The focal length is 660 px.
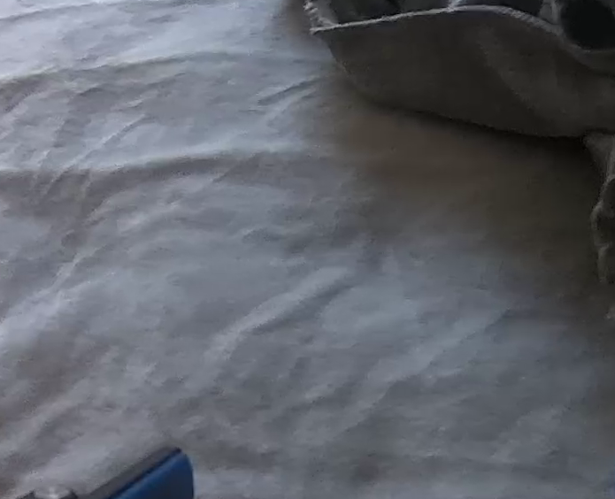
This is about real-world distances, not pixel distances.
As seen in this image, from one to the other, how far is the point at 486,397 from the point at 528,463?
22 millimetres

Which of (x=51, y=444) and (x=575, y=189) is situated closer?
(x=51, y=444)

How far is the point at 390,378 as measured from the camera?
0.585 feet

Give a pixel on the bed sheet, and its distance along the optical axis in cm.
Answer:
(58, 118), 25.1 cm

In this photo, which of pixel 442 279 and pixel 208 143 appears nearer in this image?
pixel 442 279

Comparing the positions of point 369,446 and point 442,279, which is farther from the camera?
point 442,279

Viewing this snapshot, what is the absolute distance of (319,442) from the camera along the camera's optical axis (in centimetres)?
16.7

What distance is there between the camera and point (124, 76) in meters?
0.264

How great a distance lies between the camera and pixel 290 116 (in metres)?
0.245

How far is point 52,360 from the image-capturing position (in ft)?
0.605

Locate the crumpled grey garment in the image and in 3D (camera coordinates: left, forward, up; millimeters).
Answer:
(589,100), at (-92, 201, 51)

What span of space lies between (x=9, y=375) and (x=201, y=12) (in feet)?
0.611

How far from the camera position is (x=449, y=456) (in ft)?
0.535

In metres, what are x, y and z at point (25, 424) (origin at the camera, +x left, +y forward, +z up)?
(0.082, 0.172, -0.047)

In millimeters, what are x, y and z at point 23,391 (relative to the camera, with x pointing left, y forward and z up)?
(84, 178, -39)

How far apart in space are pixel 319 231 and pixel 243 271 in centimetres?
2.8

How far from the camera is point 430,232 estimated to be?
0.210 metres

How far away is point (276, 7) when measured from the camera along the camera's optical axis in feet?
0.955

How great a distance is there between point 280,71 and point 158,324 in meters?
0.121
